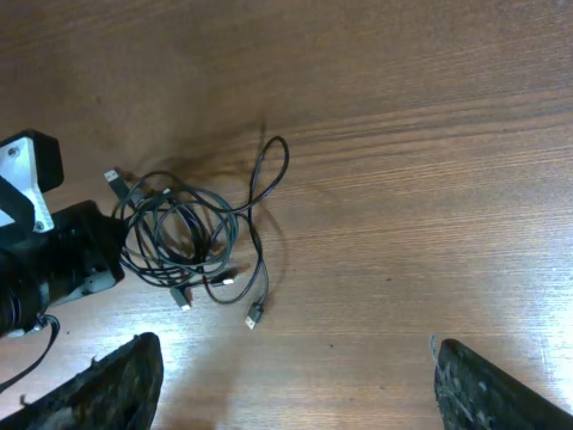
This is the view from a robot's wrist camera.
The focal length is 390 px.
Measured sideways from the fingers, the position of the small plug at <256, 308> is 5.0 centimeters to the left.
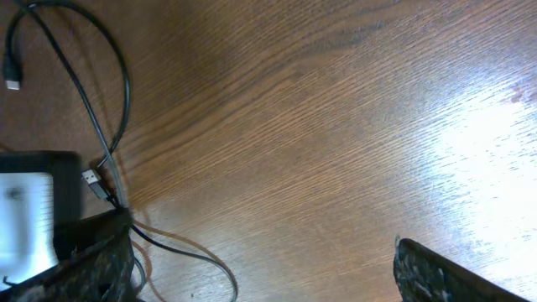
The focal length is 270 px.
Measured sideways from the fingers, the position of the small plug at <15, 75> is 20.2 centimeters to the left.
